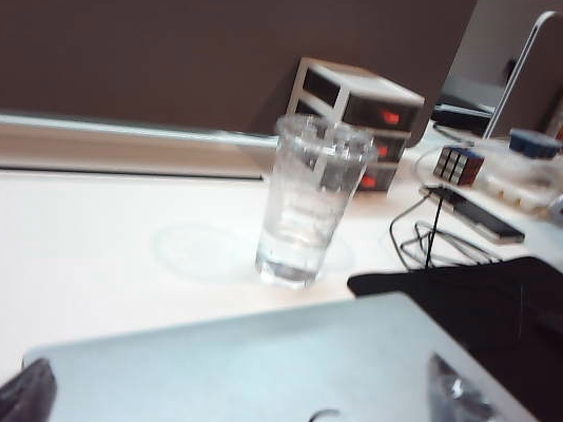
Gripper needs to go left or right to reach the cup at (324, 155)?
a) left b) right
b) right
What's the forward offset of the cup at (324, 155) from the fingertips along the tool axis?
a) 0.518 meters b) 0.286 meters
b) 0.286 meters
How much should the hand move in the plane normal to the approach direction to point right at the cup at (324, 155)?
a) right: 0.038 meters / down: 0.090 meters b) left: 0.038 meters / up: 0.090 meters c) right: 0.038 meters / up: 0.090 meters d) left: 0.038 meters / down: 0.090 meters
a) right: 0.038 meters / down: 0.090 meters
